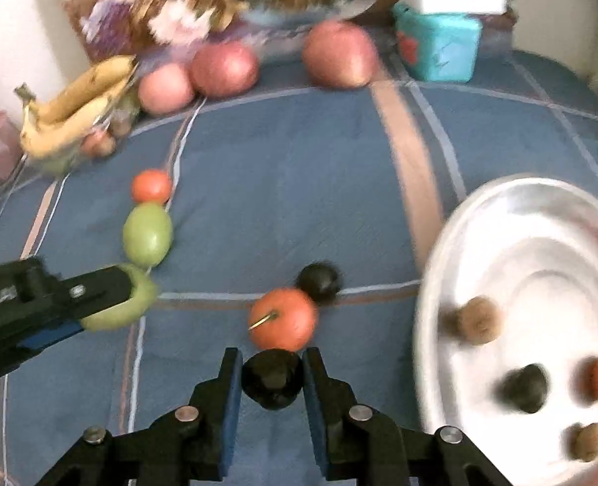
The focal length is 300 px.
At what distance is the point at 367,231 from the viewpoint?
19.9 centimetres

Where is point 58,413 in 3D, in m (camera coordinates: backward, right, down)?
(-0.161, -0.199, 0.137)

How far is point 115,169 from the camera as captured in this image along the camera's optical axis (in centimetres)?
29.6

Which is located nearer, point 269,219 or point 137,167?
point 269,219

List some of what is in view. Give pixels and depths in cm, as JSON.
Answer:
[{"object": "black plum", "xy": [272, 379], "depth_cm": 10.4}, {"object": "steel plate", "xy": [516, 255], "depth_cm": 17.2}]

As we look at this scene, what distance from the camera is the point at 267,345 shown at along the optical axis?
0.153 metres

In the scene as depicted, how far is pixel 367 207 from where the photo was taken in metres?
0.208

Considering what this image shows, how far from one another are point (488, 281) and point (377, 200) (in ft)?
0.312

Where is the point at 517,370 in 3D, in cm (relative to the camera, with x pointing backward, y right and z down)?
(-13.7, 13.7, 7.1)

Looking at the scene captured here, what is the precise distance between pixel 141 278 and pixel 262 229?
0.309 ft

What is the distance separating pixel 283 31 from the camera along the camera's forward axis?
0.316 m

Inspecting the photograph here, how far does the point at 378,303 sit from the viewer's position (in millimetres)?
174

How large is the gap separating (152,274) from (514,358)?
261 millimetres

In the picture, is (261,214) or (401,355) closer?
(401,355)

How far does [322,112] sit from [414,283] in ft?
0.596

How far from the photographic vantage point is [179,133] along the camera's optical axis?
0.299m

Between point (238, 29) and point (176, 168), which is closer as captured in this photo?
point (176, 168)

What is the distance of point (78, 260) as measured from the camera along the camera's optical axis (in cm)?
23.7
